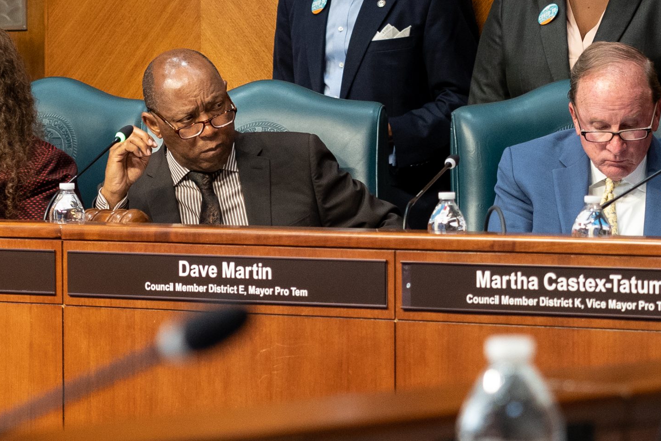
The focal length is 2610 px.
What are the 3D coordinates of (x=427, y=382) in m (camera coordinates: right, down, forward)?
(0.17, 0.29, 4.67)

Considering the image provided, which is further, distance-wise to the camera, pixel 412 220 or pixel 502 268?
pixel 412 220

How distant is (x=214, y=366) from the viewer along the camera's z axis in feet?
15.7

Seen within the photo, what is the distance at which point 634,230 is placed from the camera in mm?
6177

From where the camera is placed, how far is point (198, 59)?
21.4 feet

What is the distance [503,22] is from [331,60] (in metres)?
0.67

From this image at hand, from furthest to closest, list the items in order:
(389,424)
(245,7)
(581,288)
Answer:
(245,7), (581,288), (389,424)

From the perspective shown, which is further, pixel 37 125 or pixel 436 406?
pixel 37 125

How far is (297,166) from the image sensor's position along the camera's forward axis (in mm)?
6647

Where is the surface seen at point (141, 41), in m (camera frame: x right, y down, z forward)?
(-0.74, -0.71, 10.26)

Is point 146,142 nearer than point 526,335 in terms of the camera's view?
No

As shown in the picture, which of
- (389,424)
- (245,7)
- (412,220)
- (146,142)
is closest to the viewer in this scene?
(389,424)

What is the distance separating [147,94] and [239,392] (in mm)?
1964

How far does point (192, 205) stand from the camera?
666cm

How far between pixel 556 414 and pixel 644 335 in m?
2.31

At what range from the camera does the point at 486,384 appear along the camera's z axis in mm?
1952

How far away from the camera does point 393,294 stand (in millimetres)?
4702

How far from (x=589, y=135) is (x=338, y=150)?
1.14 meters

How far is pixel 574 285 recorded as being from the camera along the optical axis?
4.44 m

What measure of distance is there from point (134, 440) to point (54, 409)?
9.20 feet

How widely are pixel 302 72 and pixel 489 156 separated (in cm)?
187

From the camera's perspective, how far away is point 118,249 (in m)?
5.03

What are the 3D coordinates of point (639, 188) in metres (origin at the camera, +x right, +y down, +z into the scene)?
(0.74, -0.08, 6.29)
